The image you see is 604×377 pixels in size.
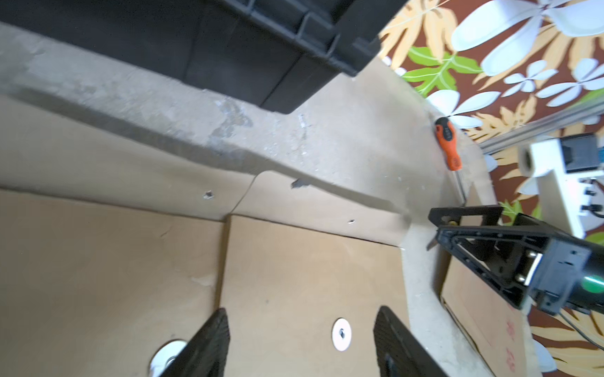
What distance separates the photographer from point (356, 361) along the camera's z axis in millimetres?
222

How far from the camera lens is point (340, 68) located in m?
0.177

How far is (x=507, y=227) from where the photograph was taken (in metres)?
0.204

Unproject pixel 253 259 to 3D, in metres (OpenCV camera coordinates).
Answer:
(-0.039, 0.053, 0.189)

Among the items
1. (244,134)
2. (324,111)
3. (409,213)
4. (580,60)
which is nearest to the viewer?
(244,134)

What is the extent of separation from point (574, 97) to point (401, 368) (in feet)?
2.853

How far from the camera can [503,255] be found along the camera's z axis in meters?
0.225

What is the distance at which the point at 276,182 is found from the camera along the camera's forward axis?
0.180m

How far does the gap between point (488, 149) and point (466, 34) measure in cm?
45.7

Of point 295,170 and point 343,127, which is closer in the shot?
point 295,170

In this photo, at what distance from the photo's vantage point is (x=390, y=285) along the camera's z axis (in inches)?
11.07

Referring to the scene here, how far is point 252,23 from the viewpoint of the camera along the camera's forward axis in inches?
5.66

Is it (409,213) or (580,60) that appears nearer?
(409,213)

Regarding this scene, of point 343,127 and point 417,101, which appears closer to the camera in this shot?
point 343,127

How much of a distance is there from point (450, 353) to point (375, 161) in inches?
10.72

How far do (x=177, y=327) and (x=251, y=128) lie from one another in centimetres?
16.2

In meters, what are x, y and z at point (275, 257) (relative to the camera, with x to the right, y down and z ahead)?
(-0.023, 0.055, 0.201)

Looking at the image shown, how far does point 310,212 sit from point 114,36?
181 mm

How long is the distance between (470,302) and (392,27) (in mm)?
483

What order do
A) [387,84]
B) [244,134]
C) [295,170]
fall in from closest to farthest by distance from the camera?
[244,134] → [295,170] → [387,84]

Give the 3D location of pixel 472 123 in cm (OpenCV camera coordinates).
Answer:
(50.1, -17.8, 67.9)

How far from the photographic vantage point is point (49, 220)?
13.0cm

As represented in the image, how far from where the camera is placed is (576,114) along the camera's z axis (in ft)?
1.976
